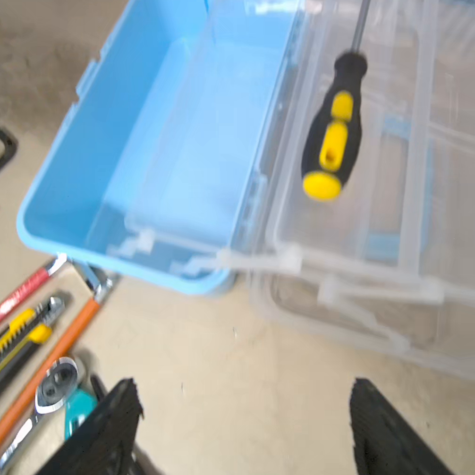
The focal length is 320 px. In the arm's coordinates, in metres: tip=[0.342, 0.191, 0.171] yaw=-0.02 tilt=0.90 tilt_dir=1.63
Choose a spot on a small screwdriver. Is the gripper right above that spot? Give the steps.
Small screwdriver: pixel (335, 133)
Spot straight below the gripper: (260, 388)
Offset right in the image ≈ 0.043 m
Offset up in the image ≈ 0.103 m
Image right, in the arm's axes = (cos(yaw), sin(yaw)) = (cos(-0.02), sin(-0.02)) = (1.000, -0.020)
Image up, in the arm's axes = (-sin(yaw), cos(yaw)) = (0.020, 1.000)
Move = offset right · image right + offset up · image up = 0.043 · (1.000, -0.020) + 0.103 · (0.020, 1.000) = (0.045, 0.102) m
Target = tip + move = (0.342, 0.191) + (0.045, 0.102) = (0.387, 0.293) m
Distance to move = √(0.045² + 0.102²) = 0.111 m
Lined up (within 0.02 m)? 0.111 ≥ 0.02, so no
